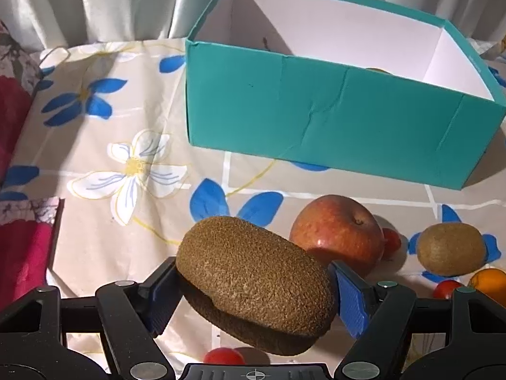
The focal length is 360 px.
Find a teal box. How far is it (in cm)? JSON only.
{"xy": [297, 71], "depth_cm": 26.5}
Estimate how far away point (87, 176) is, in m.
0.303
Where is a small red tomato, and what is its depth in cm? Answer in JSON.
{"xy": [222, 356], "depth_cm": 19.4}
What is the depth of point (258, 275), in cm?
12.1
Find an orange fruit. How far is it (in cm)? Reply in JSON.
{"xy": [492, 282], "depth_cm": 22.0}
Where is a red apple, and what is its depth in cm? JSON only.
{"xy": [334, 227], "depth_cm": 21.8}
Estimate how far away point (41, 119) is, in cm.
35.2
